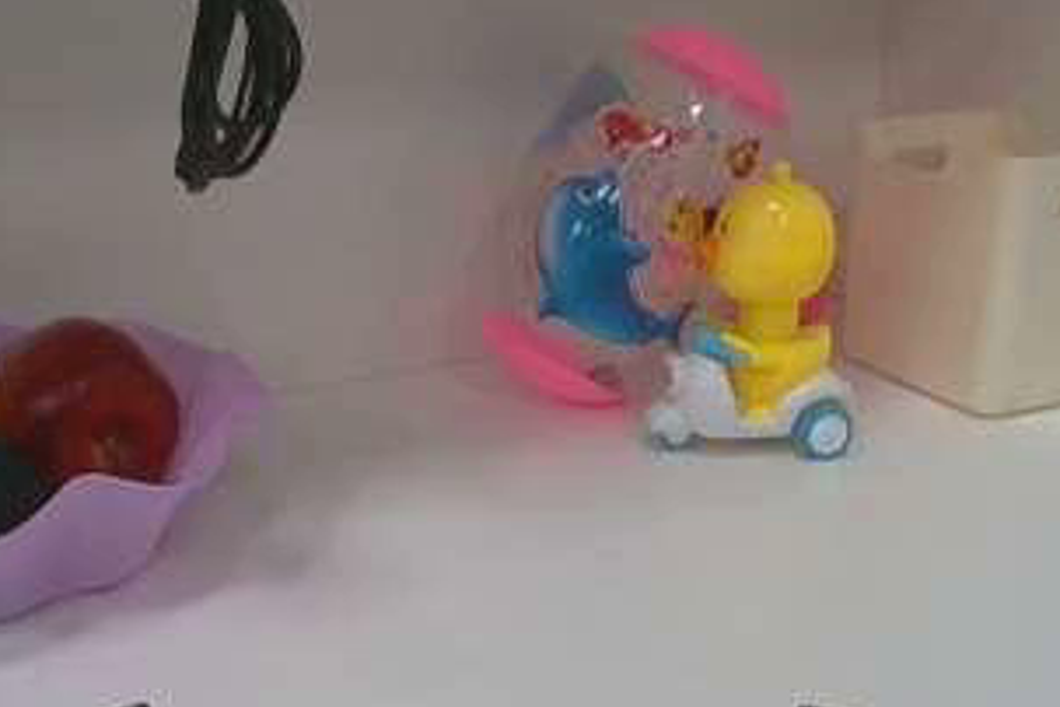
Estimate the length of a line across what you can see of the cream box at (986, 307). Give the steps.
Real size ≈ 12.0 cm
Endpoints: (968, 410), (1015, 155)
Size in pixels = √((1015 − 968)² + (410 − 155)²) = 259 px
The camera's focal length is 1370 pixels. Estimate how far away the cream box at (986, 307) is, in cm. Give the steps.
Depth = focal length × real size / size in pixels = 1370 × 12.0 / 259 = 63.5 cm
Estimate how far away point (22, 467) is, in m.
0.480
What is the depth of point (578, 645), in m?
0.457
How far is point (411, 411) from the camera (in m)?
0.658
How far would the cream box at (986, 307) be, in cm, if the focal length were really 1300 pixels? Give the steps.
Depth = focal length × real size / size in pixels = 1300 × 12.0 / 259 = 60.2 cm
